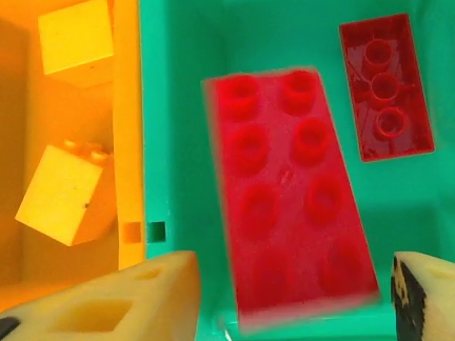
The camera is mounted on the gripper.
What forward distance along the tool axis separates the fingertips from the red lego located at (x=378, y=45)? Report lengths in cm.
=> About 11.7 cm, forward only.
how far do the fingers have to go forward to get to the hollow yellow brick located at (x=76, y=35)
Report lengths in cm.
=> It's 13.1 cm.
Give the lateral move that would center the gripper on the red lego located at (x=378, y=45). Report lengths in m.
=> I'd say 0.039 m right.
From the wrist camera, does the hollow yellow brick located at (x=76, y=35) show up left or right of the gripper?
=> Going by the photo, left.
